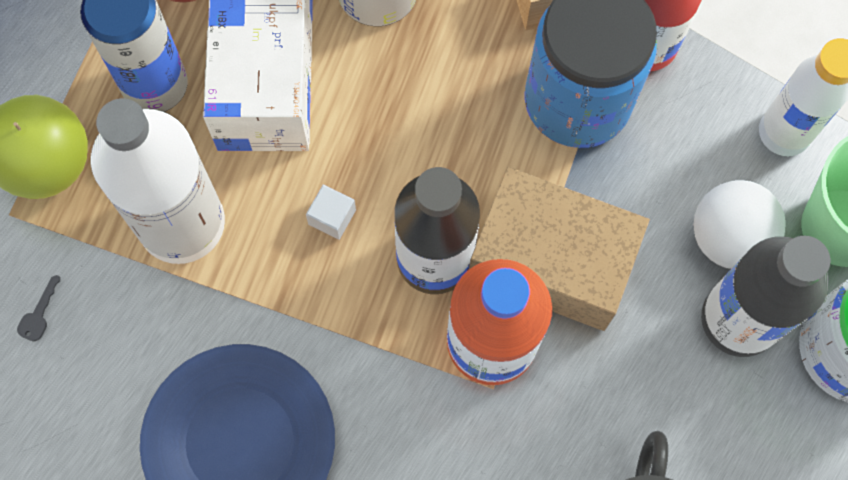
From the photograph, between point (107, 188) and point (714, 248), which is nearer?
point (107, 188)

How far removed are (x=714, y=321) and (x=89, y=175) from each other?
491 mm

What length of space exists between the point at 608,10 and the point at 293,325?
0.328 meters

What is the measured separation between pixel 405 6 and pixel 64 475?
0.444 meters

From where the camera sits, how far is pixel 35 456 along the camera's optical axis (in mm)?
911

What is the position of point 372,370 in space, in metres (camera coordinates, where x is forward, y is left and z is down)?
(0.931, 0.039, 0.098)

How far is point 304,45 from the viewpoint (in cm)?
93.8

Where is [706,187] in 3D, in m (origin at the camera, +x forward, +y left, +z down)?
(0.975, -0.222, -0.041)

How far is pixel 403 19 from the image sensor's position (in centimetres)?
101.2

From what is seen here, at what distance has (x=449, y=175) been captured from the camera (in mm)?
802

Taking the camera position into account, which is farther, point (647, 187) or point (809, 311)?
point (647, 187)

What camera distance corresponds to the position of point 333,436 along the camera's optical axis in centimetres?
90.1

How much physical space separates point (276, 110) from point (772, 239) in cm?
36.3

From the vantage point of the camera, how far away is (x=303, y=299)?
3.095 ft

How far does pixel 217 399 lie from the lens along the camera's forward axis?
92.0cm

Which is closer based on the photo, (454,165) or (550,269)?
(550,269)

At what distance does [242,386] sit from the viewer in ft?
3.024

